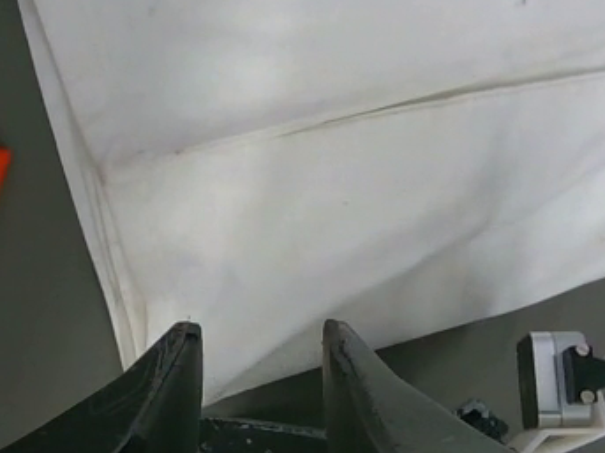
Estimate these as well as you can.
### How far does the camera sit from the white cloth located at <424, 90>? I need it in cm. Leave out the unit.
34.0

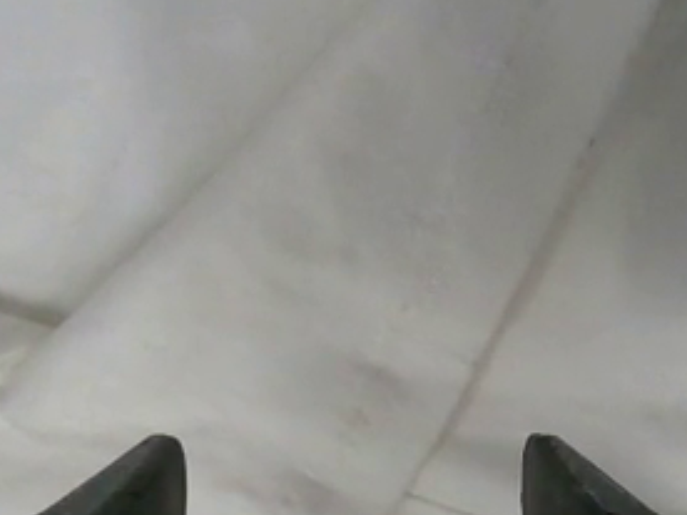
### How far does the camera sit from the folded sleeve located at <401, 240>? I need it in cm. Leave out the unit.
18.6

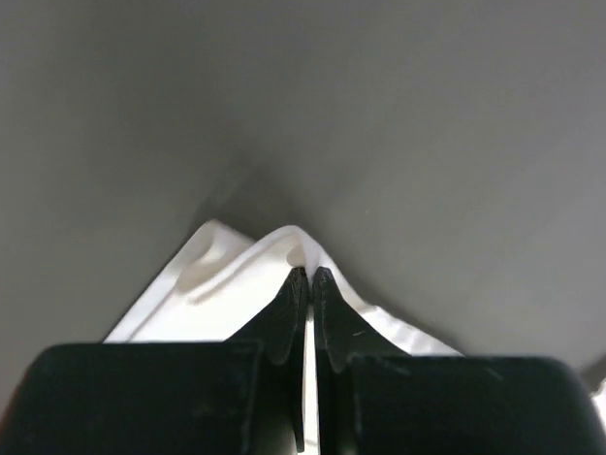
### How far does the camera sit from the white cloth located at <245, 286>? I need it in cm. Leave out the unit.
17.5

